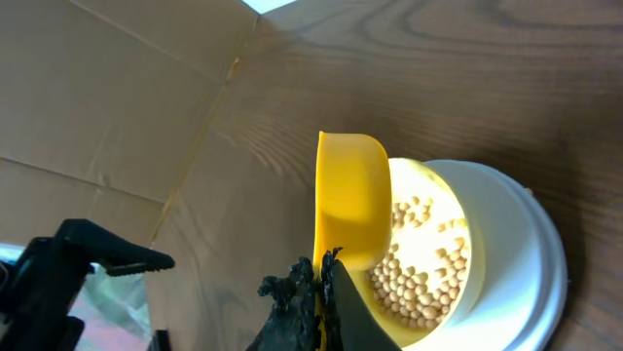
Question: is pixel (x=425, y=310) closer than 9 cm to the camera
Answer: No.

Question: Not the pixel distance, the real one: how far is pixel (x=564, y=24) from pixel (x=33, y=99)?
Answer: Approx. 93.5 cm.

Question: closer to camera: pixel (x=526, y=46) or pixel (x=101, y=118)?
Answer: Pixel (x=526, y=46).

